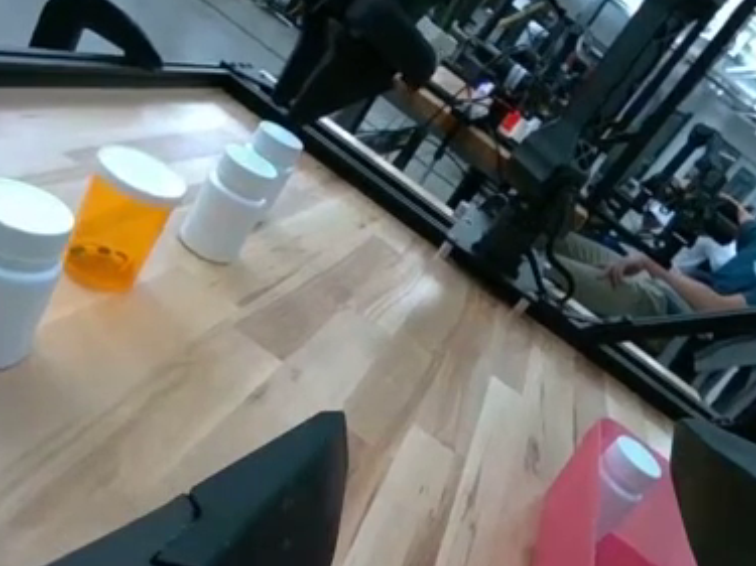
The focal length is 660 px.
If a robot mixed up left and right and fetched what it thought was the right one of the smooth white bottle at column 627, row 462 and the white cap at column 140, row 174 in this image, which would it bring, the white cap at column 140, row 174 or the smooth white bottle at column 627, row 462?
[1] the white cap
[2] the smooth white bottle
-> 1
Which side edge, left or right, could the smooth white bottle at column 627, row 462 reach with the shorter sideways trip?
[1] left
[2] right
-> 2
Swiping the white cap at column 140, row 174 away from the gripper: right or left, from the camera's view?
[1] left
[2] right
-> 1
